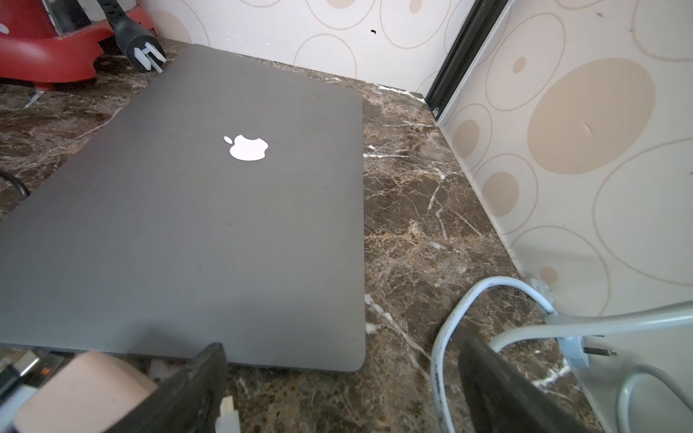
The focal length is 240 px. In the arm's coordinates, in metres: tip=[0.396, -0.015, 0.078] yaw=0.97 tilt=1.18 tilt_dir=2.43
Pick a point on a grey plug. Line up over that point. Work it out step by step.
Grey plug: pixel (584, 352)
Going straight down, the gripper lands at: (318, 380)
Gap right in the picture: about 0.252 m
Gap up in the picture: about 0.033 m
Picture right, in the arm's axes = (cos(yaw), sin(yaw)) = (cos(0.97), sin(0.97)) = (0.565, 0.825)
Picture up, in the arm's axes = (-sin(yaw), cos(yaw)) = (-0.825, 0.565)
Move = gap right * picture right + gap up * picture up = 0.252 * (0.565, 0.825) + 0.033 * (-0.825, 0.565) = (0.115, 0.227) m
Goal = tip + move = (0.396, -0.015) + (0.115, 0.227) = (0.511, 0.212) m
Distance to move = sqrt(0.115^2 + 0.227^2) = 0.254 m
Lined up already (within 0.02 m)? 0.254 >= 0.02, so no
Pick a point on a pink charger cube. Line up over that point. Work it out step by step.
Pink charger cube: pixel (86, 390)
Going straight down, the gripper lands at: (318, 380)
Gap right in the picture: about -0.092 m
Gap up in the picture: about -0.012 m
Picture right, in the arm's axes = (cos(yaw), sin(yaw)) = (cos(0.97), sin(0.97)) = (0.565, 0.825)
Picture up, in the arm's axes = (-sin(yaw), cos(yaw)) = (-0.825, 0.565)
Move = gap right * picture right + gap up * picture up = -0.092 * (0.565, 0.825) + (-0.012) * (-0.825, 0.565) = (-0.042, -0.083) m
Goal = tip + move = (0.396, -0.015) + (-0.042, -0.083) = (0.354, -0.098) m
Distance to move = sqrt((-0.042)^2 + (-0.083)^2) = 0.093 m
Lined up already (within 0.02 m)? 0.093 >= 0.02, so no
